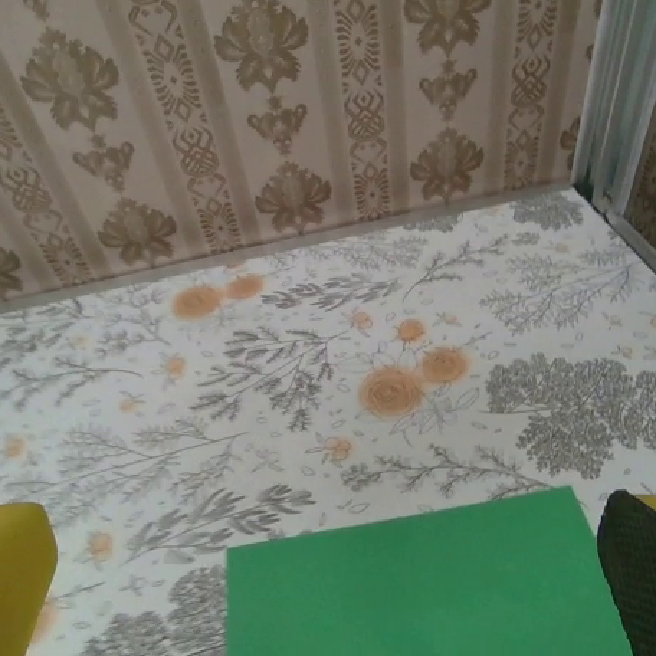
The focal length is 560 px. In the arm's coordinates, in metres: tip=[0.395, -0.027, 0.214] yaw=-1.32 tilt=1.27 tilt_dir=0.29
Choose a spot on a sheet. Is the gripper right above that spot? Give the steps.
Sheet: pixel (426, 583)
Where the gripper would land: below the image
Error right in the image ≈ 0.022 m
Error up in the image ≈ 0.069 m
Image right, in the arm's axes = (cos(yaw), sin(yaw)) = (cos(-1.32), sin(-1.32)) = (0.248, -0.969)
Image up, in the arm's axes = (-sin(yaw), cos(yaw)) = (0.969, 0.248)
Move = error right × image right + error up × image up = 0.022 × (0.248, -0.969) + 0.069 × (0.969, 0.248) = (0.072, -0.004) m
New position = tip + move = (0.395, -0.027) + (0.072, -0.004) = (0.467, -0.031) m
Distance to move = √(0.072² + (-0.004)²) = 0.072 m
Lined up (within 0.02 m)? 0.072 ≥ 0.02, so no
